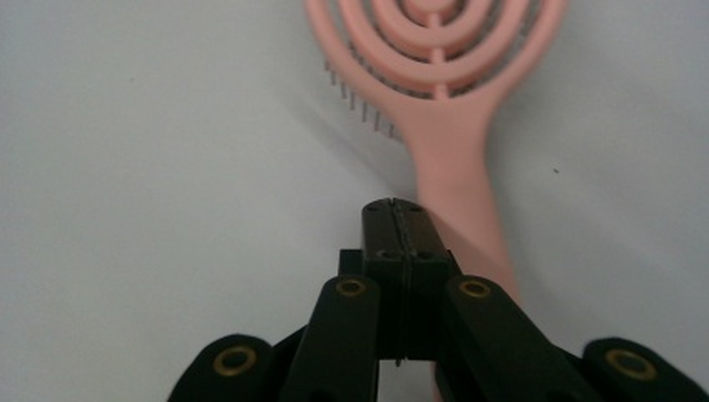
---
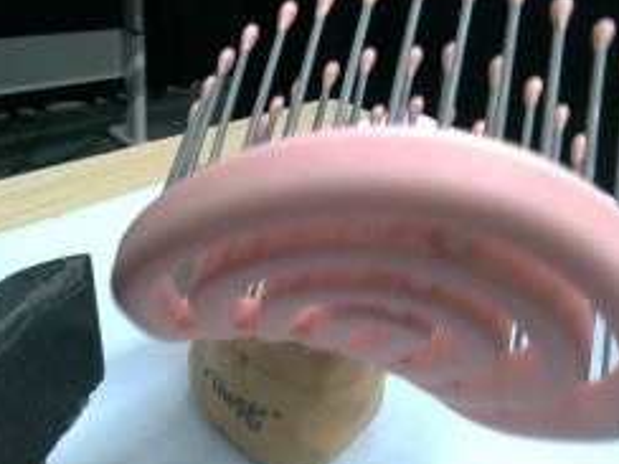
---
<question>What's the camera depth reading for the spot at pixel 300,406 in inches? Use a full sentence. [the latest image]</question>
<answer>Looking through the camera, the spot at pixel 300,406 is about 7.7 inches away.</answer>
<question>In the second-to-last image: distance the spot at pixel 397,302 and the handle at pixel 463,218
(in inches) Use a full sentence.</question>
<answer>The segment joining the spot at pixel 397,302 and the handle at pixel 463,218 has a length of 1.2 inches.</answer>
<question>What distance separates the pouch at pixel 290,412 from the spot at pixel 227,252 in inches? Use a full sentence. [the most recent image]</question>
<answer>A string stretched from the pouch at pixel 290,412 to the spot at pixel 227,252 would measure 5.9 inches.</answer>
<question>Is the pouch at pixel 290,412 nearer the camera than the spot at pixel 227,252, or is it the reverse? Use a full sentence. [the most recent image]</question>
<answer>From the camera's viewpoint, the closer of the pouch at pixel 290,412 and the spot at pixel 227,252 is the spot at pixel 227,252.</answer>
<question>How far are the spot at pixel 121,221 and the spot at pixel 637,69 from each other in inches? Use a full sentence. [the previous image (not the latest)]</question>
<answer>A string stretched from the spot at pixel 121,221 to the spot at pixel 637,69 would measure 7.6 inches.</answer>
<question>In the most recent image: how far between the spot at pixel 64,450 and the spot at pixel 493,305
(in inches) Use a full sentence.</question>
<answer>The estimated distance from the spot at pixel 493,305 to the spot at pixel 64,450 is 8.3 inches.</answer>
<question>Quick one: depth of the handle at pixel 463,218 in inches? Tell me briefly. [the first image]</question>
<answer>The handle at pixel 463,218 sits 3.6 inches from the camera.</answer>
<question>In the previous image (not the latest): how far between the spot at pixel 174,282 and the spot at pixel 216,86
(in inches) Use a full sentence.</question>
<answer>A straight line from the spot at pixel 174,282 to the spot at pixel 216,86 would be 3.0 inches long.</answer>
